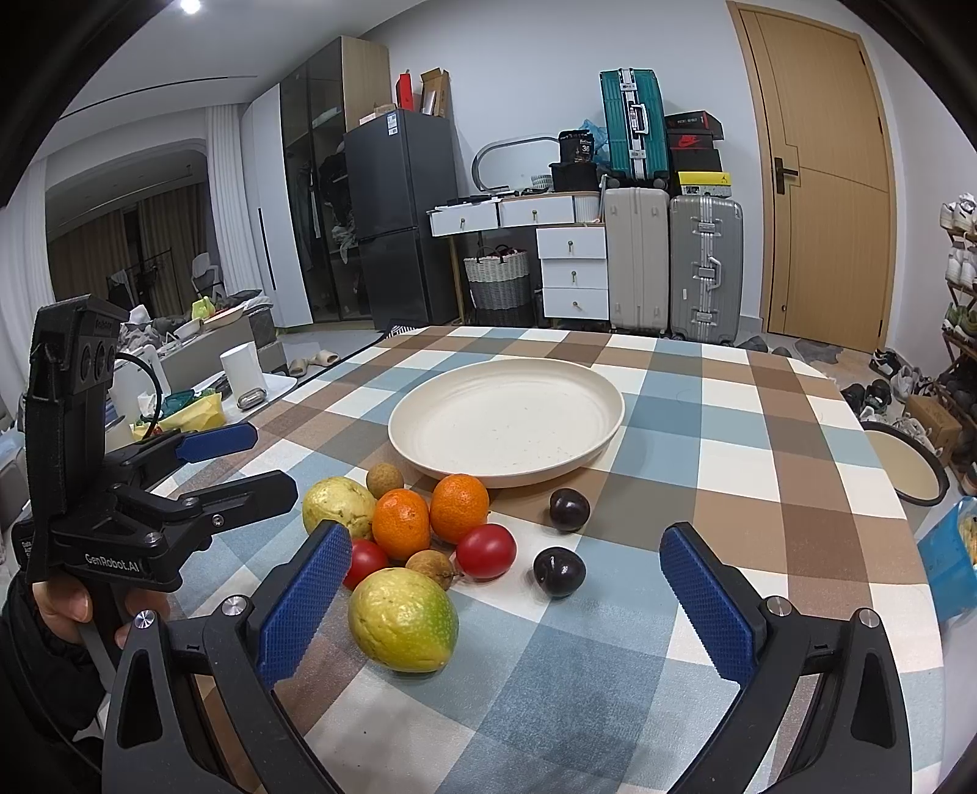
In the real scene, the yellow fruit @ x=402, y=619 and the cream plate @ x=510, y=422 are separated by 9.3 inches, point to point.
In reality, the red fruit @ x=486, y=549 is 1.3 inches wide.
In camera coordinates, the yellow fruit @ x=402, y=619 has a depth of 5.4 inches.
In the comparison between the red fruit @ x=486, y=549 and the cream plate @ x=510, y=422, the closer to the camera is the red fruit.
